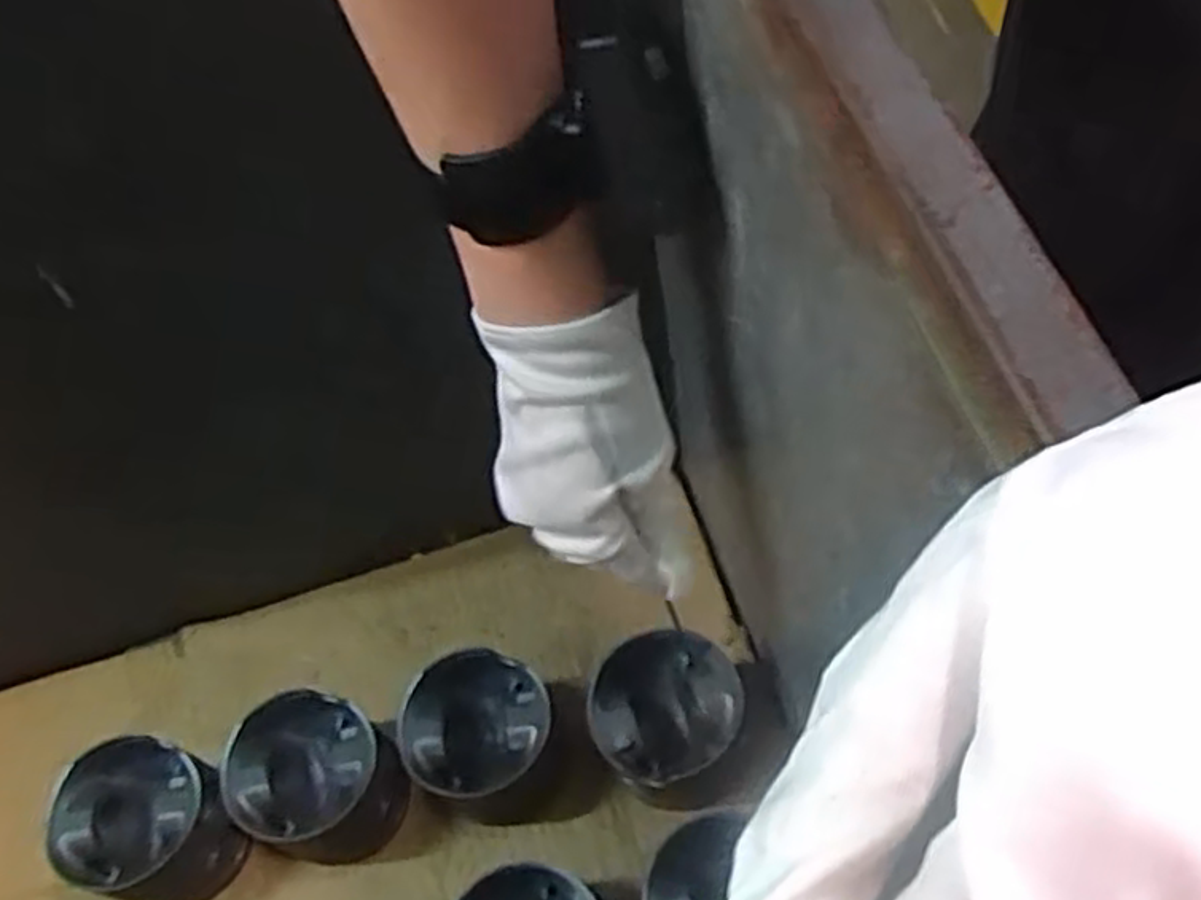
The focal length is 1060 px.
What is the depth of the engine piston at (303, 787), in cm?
63.5
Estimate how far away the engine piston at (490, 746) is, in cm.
64.2
